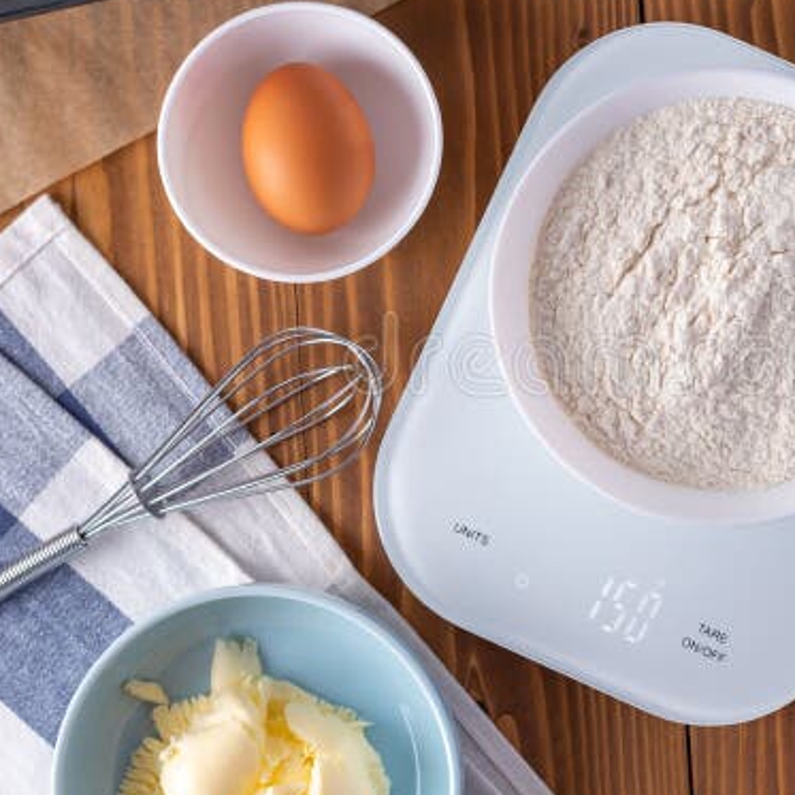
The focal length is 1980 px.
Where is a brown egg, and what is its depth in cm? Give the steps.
Location: (307, 150)
Edges: (290, 62), (325, 231)
Size in the image = sqrt((325 - 290)^2 + (231 - 62)^2) = 173 px
Actual size: about 5.5 cm
Depth = focal length * actual size / size in the image = 1980 * 5.5 / 173 = 62.9 cm
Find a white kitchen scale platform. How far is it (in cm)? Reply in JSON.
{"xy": [599, 548], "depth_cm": 65.5}
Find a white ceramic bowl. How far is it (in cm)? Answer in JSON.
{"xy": [523, 267], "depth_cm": 63.1}
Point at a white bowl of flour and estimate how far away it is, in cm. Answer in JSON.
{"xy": [721, 297], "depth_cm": 60.9}
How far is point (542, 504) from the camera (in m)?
0.66
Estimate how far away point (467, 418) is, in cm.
65.9
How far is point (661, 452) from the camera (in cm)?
62.7
